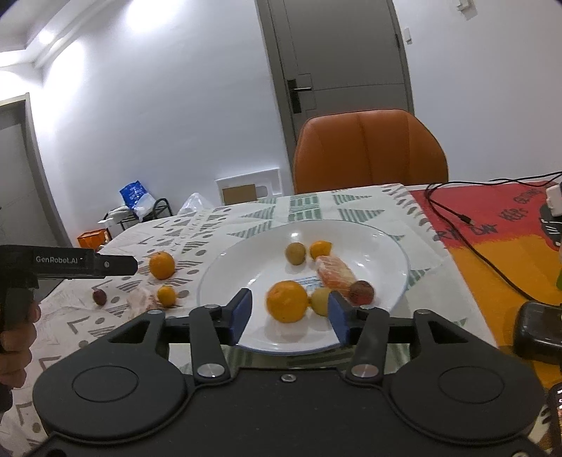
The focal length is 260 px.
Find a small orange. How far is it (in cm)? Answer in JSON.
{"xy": [320, 249], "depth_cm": 30.9}
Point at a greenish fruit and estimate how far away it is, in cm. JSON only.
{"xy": [295, 253], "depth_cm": 31.2}
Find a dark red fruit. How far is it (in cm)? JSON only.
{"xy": [362, 292], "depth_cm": 22.3}
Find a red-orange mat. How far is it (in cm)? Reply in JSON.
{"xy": [492, 281], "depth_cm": 22.1}
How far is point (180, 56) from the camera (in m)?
1.422
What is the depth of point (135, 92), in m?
1.545
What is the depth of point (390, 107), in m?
1.482
